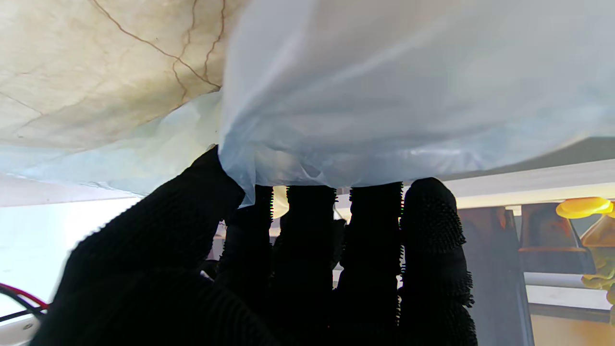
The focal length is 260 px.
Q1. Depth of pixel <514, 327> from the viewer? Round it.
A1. Around 40 cm.

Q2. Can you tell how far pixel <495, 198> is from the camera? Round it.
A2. Around 44 cm.

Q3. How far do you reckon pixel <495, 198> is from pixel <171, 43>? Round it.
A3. Around 51 cm.

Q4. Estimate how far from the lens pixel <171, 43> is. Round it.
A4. Around 12 cm.

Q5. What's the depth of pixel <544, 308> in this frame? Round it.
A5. Around 38 cm.

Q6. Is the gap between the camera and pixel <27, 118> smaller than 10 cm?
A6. No.

